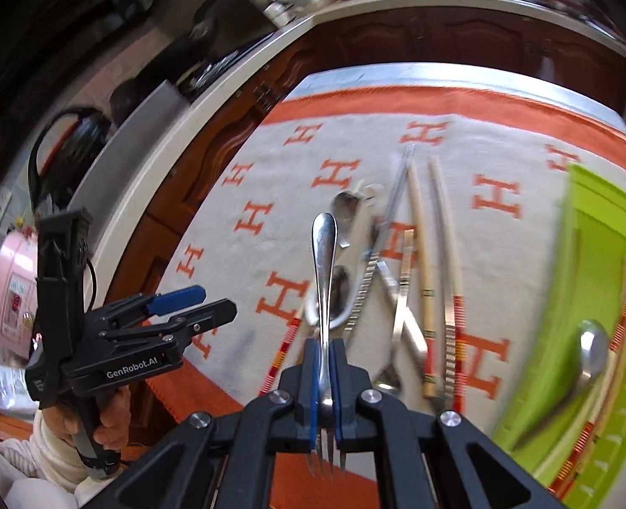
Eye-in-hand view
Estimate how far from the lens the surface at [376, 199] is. 0.242 m from the camera.
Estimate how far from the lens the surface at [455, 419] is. 0.058 m from the camera.
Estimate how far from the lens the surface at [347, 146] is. 0.298 m from the camera.
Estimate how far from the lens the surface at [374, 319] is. 0.190 m from the camera.
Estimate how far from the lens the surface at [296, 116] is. 0.394 m from the camera.
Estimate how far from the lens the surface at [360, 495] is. 0.124 m from the camera.
